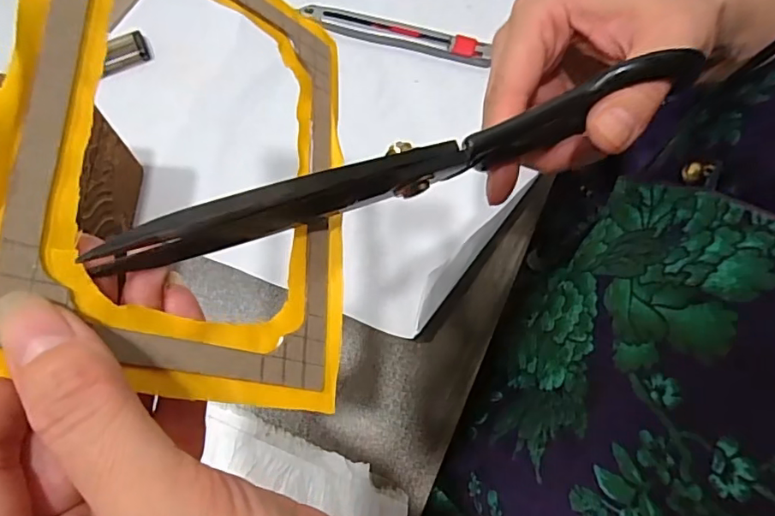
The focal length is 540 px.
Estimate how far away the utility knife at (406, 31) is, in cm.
38.7
